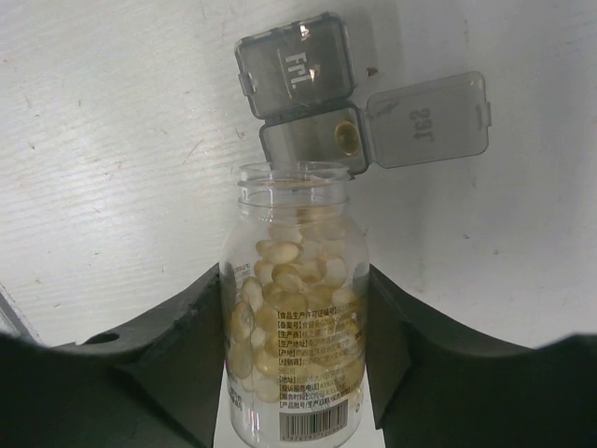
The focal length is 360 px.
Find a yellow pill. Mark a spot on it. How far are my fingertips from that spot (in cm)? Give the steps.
Where the fingertips would meet: at (296, 269), depth ≈ 14.9 cm
Yellow pill: at (347, 139), depth ≈ 13.4 cm
Ahead = object depth - fingertip depth = 13.4 - 14.9 = -1.5 cm
Right of the fingertips ≈ 1.9 cm
Down from the fingertips ≈ -5.0 cm
Total distance = √(ahead² + right² + down²) = √((-1.5)² + 1.9² + (-5.0)²) = 5.6 cm
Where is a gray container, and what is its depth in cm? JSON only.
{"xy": [291, 67], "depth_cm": 12.5}
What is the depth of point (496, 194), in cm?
15.8
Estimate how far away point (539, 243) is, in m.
0.165
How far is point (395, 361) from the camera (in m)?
0.091
